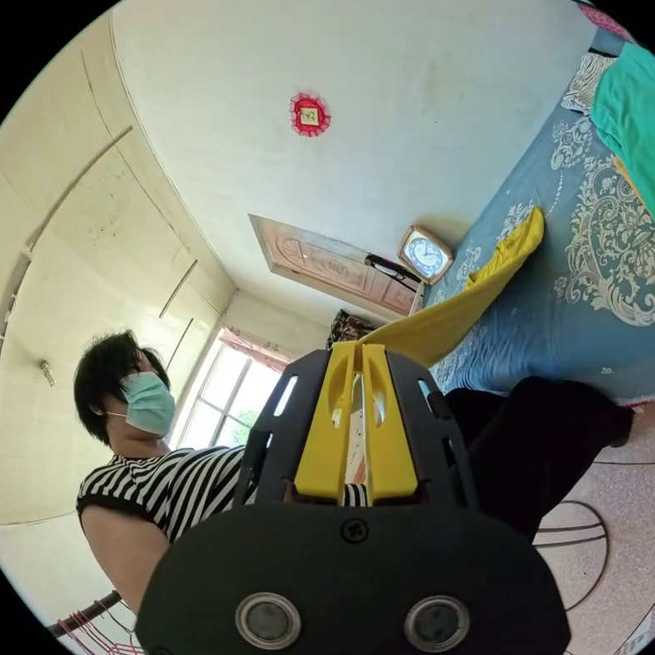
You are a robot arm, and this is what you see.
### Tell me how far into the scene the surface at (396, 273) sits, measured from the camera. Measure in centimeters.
That's 215.6 centimeters.

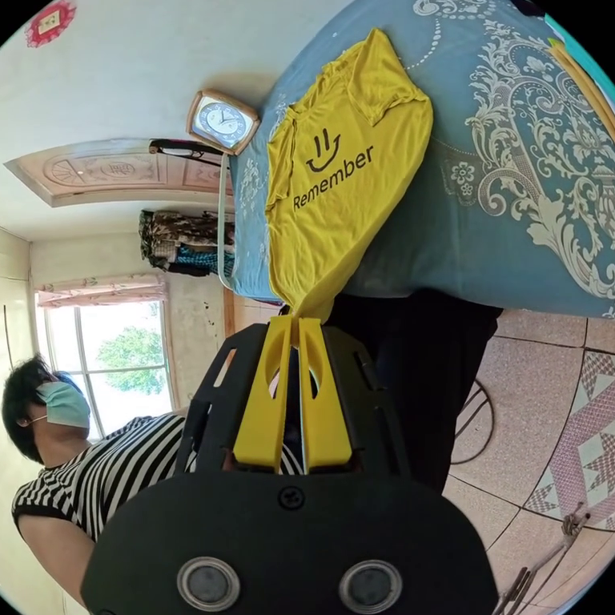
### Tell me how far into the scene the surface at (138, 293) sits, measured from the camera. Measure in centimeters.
That's 287.1 centimeters.

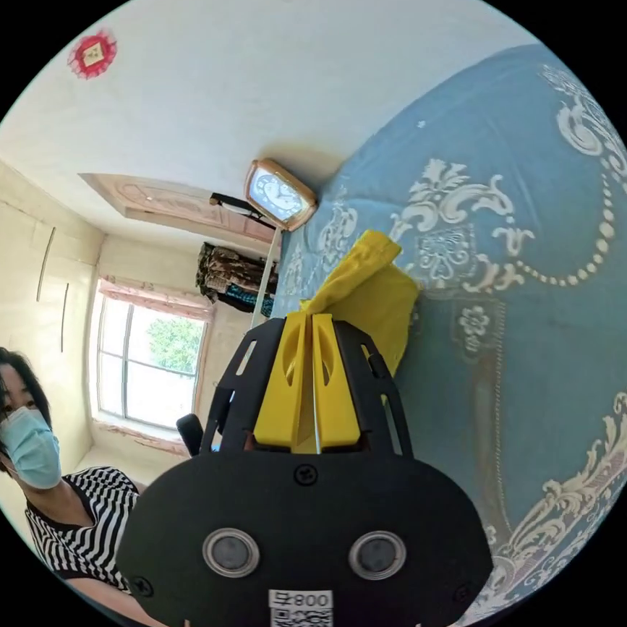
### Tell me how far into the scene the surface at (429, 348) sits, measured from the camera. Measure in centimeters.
That's 28.9 centimeters.

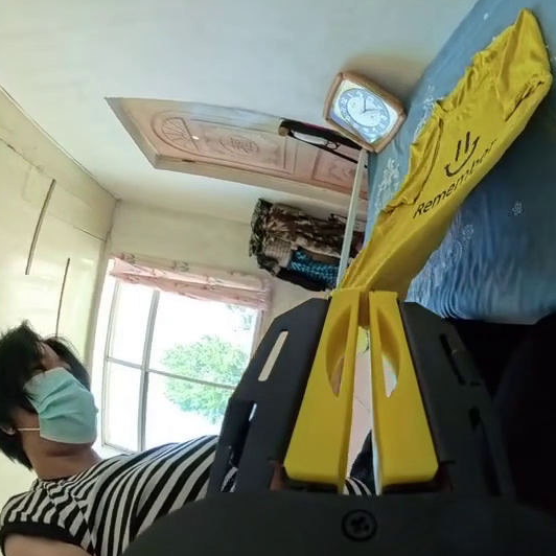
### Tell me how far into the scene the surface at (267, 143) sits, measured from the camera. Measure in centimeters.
That's 227.8 centimeters.

